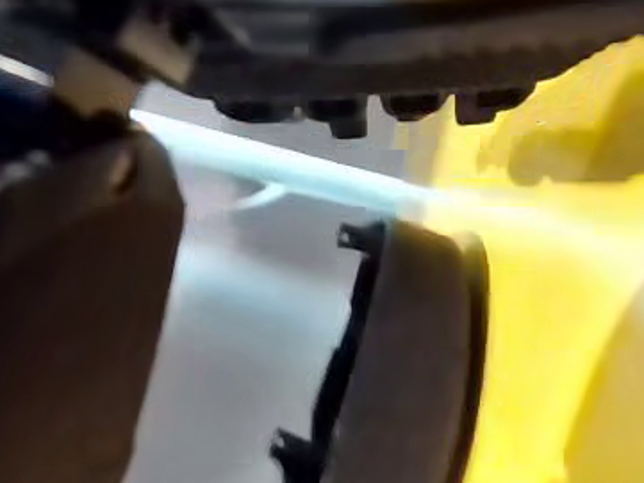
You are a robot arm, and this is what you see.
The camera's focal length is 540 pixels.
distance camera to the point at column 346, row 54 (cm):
6.4
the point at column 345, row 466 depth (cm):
13.8
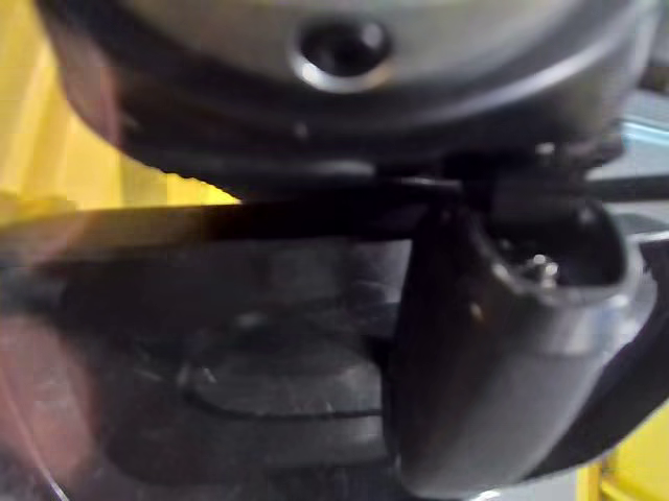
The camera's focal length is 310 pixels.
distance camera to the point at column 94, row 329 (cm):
7.3
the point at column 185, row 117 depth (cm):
4.3
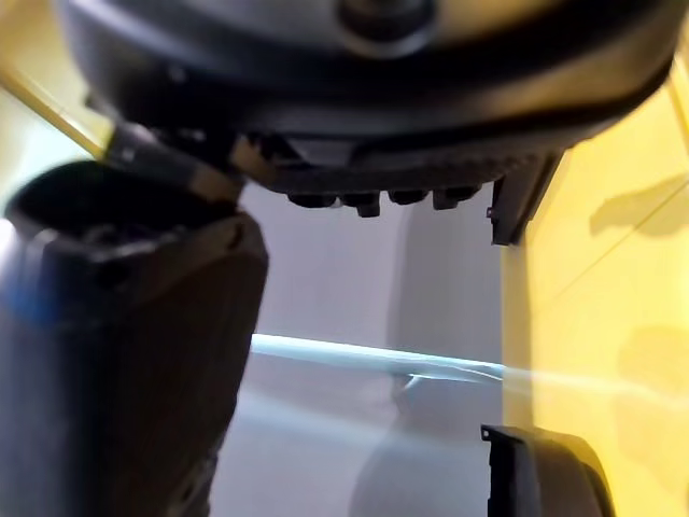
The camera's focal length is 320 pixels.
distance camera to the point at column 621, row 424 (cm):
19.1
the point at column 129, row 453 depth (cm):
6.9
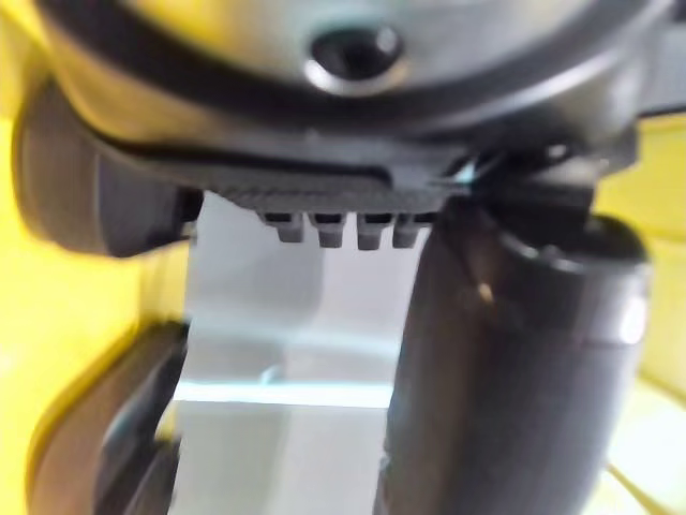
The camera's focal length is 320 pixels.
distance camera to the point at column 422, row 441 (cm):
6.0
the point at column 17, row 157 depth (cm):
16.9
